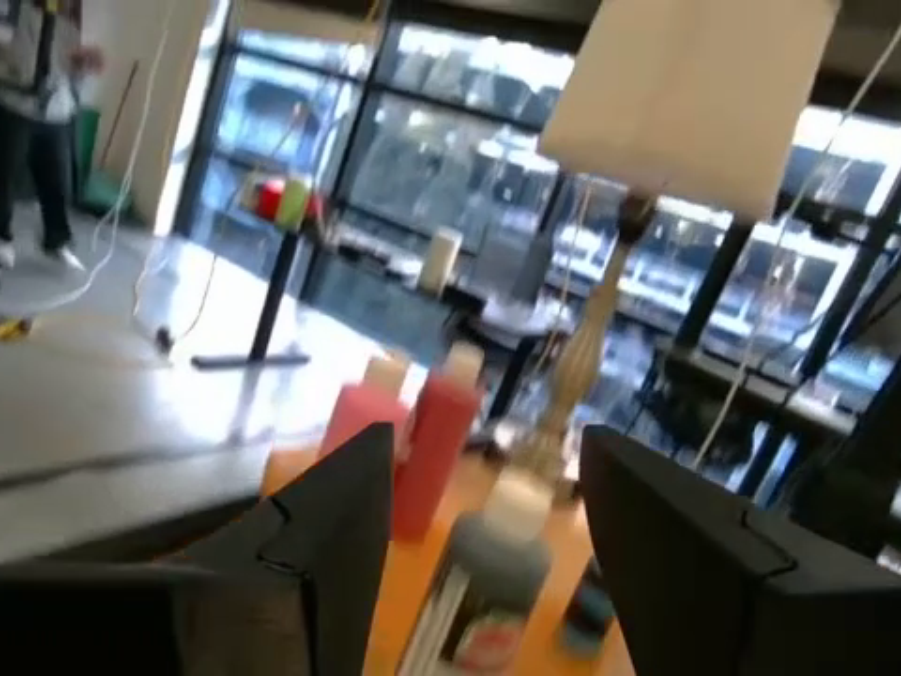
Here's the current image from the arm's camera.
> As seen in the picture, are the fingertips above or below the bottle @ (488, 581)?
Above
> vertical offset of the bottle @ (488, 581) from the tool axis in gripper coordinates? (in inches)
Down 5.3 in
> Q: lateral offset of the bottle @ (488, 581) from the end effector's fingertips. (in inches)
Right 0.6 in
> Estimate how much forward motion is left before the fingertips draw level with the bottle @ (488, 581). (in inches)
4.8 in
